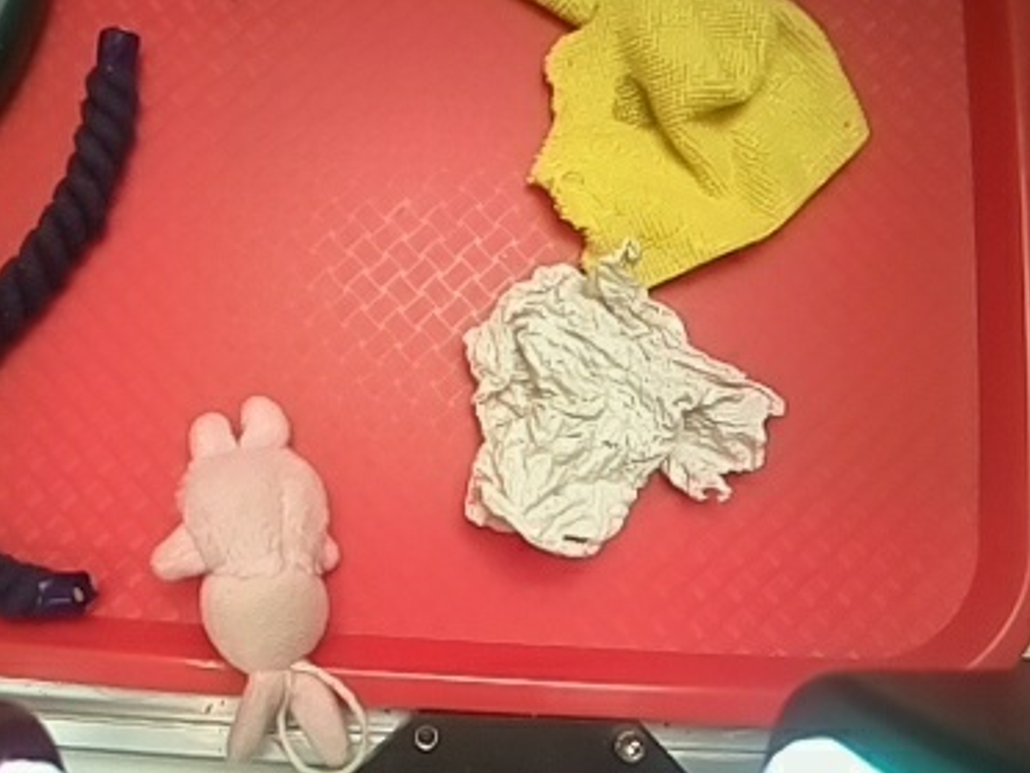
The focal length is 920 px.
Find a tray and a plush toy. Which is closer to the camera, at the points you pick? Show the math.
Tray: pixel (328, 209), depth ≈ 31.0 cm
Plush toy: pixel (253, 536), depth ≈ 27.8 cm
Comparison: 27.8 < 31.0
Closer to the camera: plush toy
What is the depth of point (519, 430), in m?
0.29
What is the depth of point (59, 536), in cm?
30.5
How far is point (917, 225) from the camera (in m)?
0.31
